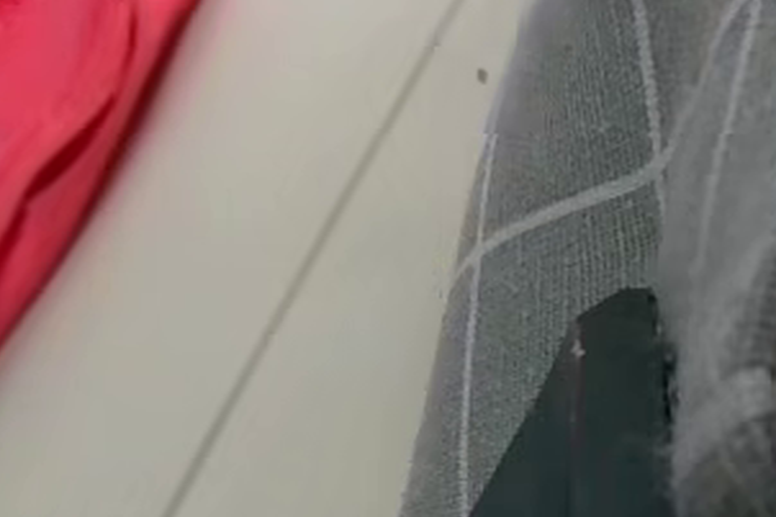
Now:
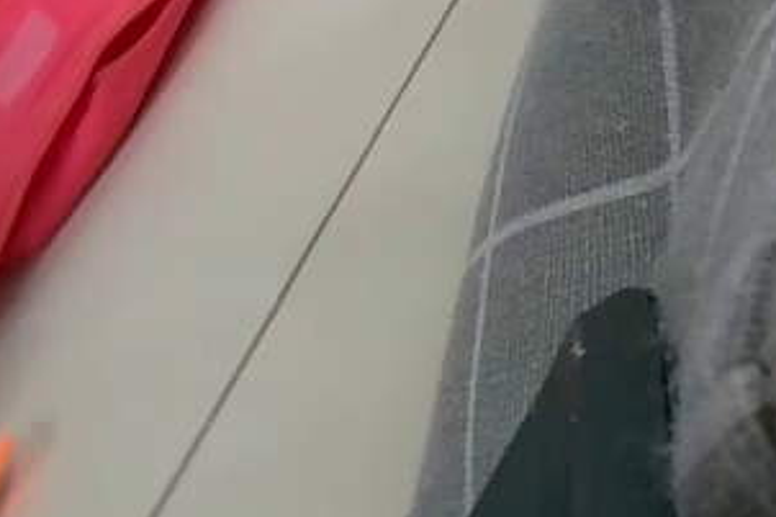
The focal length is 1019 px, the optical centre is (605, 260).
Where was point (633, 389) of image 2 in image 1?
on the gripper
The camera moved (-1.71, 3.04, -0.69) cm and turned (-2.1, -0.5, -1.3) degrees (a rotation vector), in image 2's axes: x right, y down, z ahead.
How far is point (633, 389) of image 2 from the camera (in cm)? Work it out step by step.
Same point in image 1: it moves with the camera, so can't triangulate
Depth by eye ≈ 7.0 cm
